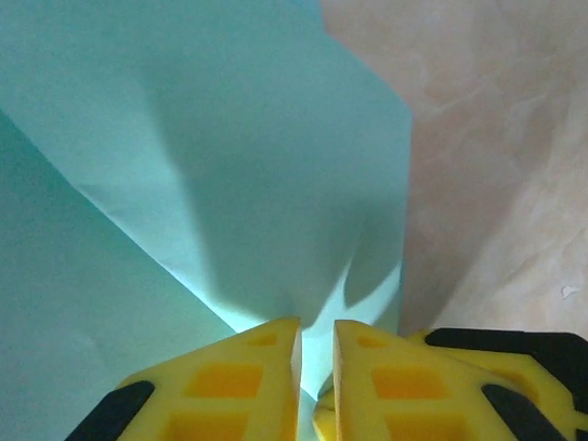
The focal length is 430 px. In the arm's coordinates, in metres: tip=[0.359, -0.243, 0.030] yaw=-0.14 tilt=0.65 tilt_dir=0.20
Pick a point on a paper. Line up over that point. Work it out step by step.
Paper: at (191, 138)
Spot straight below the gripper: (289, 315)
Gap right in the image ≈ -0.020 m
Gap up in the image ≈ 0.045 m
Image right, in the arm's axes = (cos(yaw), sin(yaw)) = (cos(-0.14), sin(-0.14)) = (0.990, -0.140)
Image up, in the arm's axes = (-sin(yaw), cos(yaw)) = (0.140, 0.990)
Move = gap right × image right + gap up × image up = -0.020 × (0.990, -0.140) + 0.045 × (0.140, 0.990) = (-0.014, 0.047) m
Target = tip + move = (0.359, -0.243) + (-0.014, 0.047) = (0.345, -0.196) m
Length of the move = √((-0.014)² + 0.047²) = 0.049 m
Lined up before the move (within 0.02 m)? 0.049 ≥ 0.02, so no
